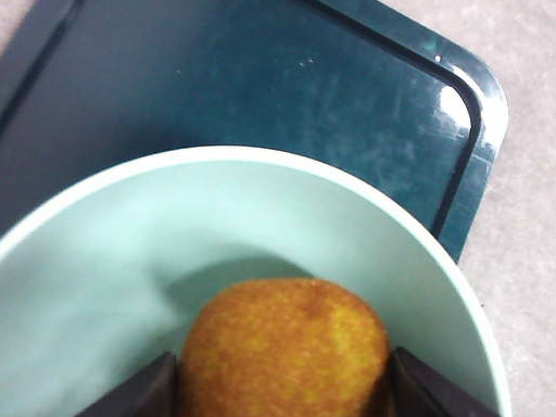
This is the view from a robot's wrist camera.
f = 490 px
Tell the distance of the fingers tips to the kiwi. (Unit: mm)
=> 22 millimetres
